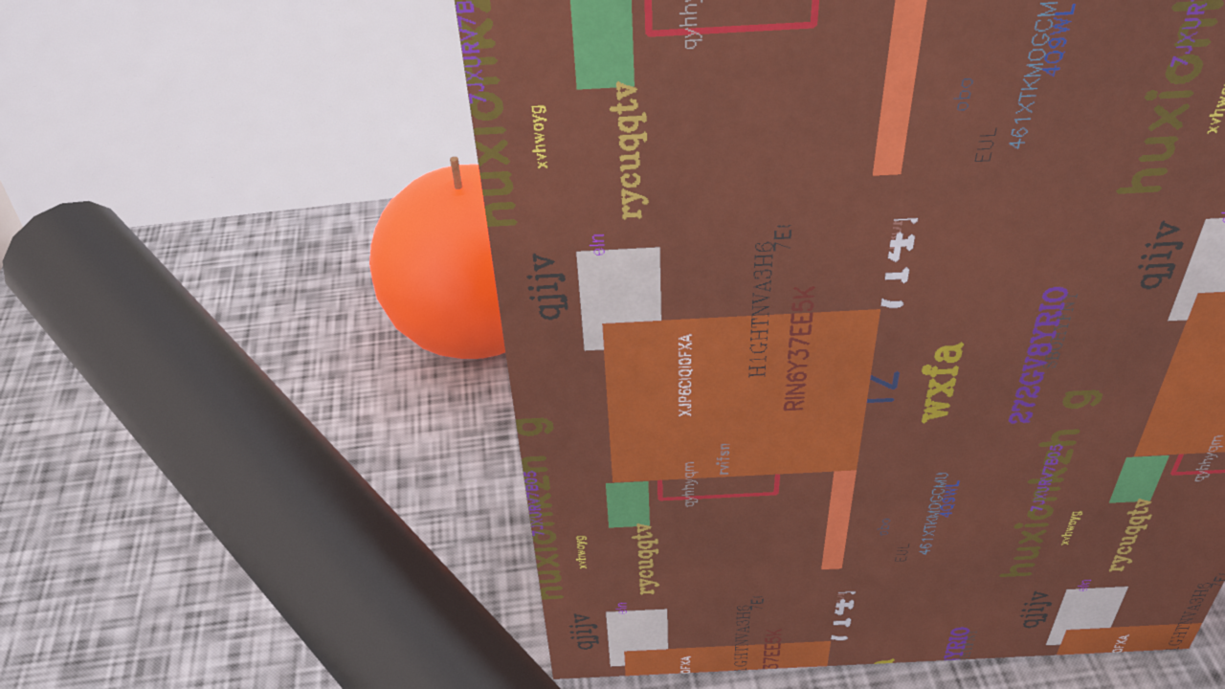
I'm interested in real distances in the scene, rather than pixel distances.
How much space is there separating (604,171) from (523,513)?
6.43 inches

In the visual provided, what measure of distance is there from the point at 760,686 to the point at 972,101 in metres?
0.16

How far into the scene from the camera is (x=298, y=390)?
372 millimetres

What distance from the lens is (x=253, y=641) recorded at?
304 mm

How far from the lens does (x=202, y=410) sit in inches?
6.90

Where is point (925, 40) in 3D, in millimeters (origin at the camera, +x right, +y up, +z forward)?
(47, 45, 174)

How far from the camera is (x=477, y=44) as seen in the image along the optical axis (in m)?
0.17

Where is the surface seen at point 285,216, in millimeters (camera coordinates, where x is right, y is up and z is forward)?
(-123, 48, 440)

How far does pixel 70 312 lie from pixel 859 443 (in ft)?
0.48

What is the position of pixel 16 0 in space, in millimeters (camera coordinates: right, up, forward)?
(-1089, 629, 2143)

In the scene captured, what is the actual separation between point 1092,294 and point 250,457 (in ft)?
0.48

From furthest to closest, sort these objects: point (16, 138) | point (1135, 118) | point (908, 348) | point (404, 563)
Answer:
point (16, 138), point (908, 348), point (1135, 118), point (404, 563)

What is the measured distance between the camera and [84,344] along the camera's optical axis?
0.612 ft

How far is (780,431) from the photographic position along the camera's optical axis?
23.2 centimetres

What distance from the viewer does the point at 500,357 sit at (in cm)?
37.9

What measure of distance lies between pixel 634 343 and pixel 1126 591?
0.465ft

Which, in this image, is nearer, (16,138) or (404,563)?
(404,563)

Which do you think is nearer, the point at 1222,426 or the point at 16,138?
the point at 1222,426

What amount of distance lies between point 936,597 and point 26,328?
1.016ft

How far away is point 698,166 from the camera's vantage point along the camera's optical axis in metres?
0.19

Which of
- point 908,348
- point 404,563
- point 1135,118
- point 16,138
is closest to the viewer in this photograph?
point 404,563

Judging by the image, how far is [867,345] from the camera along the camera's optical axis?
0.22 metres
